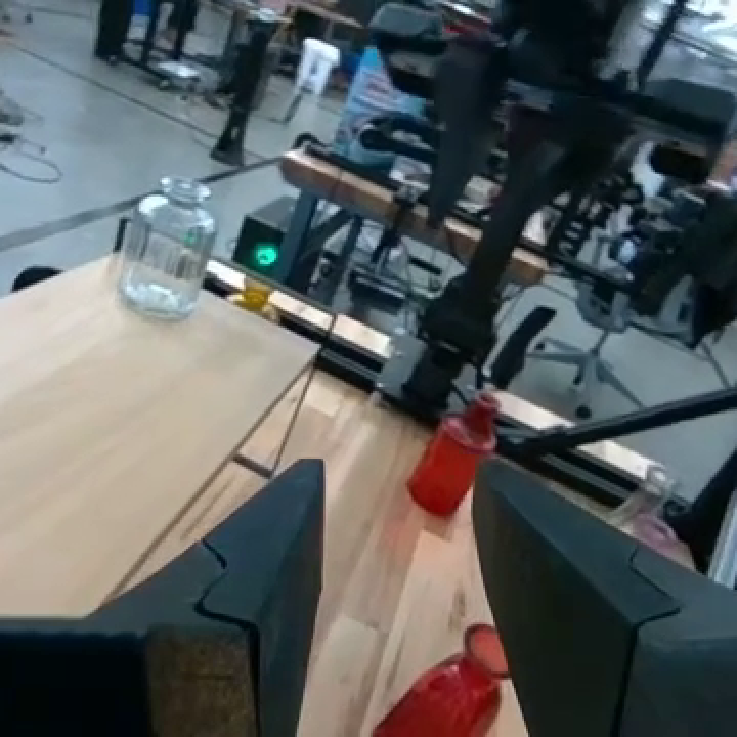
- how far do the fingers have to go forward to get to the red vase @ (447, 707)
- ~20.6 cm
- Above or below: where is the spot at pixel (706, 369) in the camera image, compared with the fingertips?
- Above
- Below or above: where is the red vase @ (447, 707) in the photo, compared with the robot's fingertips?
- Below
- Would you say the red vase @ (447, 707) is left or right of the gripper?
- Right
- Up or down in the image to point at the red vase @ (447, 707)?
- Down
